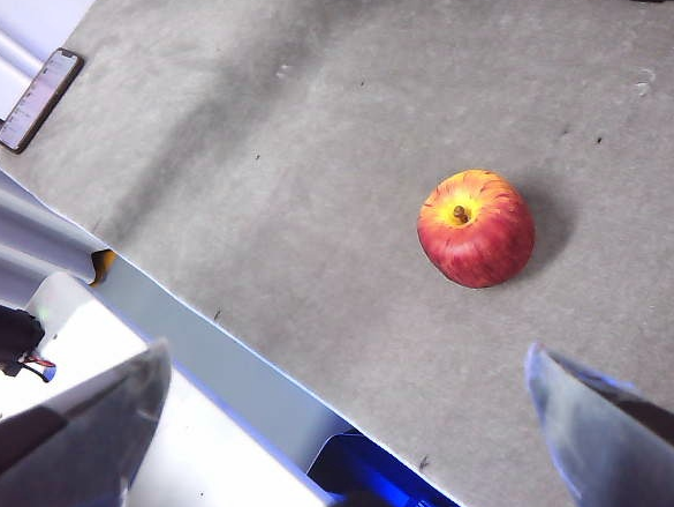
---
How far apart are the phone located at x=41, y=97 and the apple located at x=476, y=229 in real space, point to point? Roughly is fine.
69 centimeters
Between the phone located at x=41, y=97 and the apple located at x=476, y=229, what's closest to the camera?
The apple
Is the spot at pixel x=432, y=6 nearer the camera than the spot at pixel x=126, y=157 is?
Yes
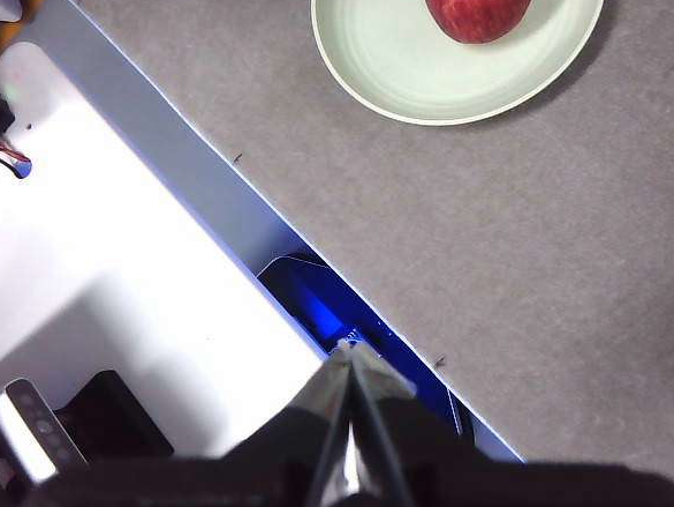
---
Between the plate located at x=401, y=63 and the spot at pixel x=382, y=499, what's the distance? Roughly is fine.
35 centimeters
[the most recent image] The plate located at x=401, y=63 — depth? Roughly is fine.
39 centimeters
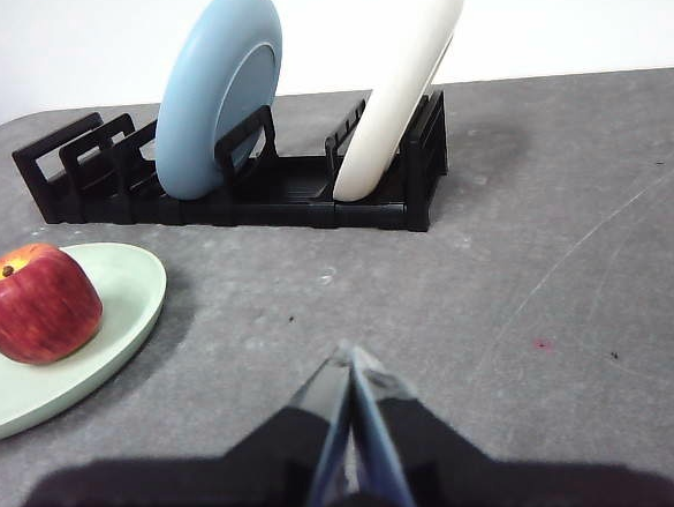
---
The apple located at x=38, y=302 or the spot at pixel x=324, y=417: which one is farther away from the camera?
The apple located at x=38, y=302
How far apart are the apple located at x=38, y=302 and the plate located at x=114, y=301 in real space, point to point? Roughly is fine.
9 centimeters
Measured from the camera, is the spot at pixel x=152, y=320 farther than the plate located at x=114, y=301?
No
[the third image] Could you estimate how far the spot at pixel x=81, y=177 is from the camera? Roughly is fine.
54 centimeters
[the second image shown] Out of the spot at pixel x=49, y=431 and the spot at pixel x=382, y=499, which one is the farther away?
The spot at pixel x=49, y=431
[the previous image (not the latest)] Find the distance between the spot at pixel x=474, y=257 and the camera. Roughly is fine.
36 centimeters
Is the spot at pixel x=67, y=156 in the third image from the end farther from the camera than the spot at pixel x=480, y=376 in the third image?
Yes
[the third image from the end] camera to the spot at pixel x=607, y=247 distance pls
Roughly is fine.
33 centimeters
